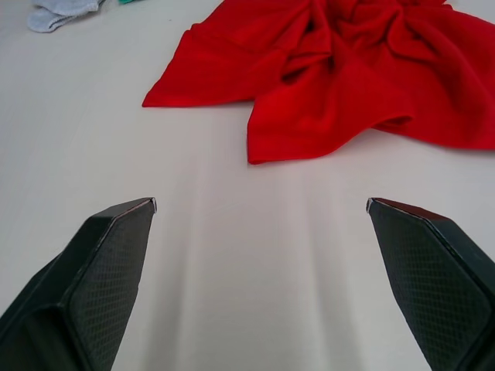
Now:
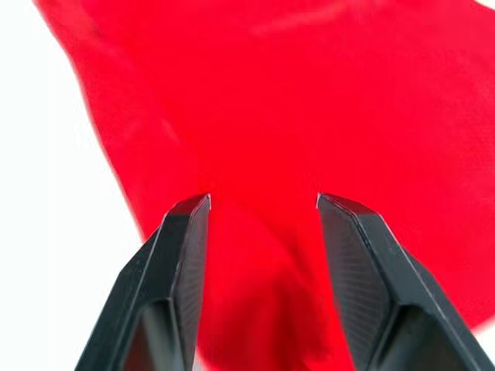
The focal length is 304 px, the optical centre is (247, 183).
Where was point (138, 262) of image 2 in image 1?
on the gripper
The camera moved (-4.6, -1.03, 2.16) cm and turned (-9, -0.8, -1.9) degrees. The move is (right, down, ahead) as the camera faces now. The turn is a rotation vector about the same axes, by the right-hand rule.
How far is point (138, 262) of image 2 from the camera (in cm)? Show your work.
Same point in image 1: it moves with the camera, so can't triangulate
Depth ≈ 6.4 cm
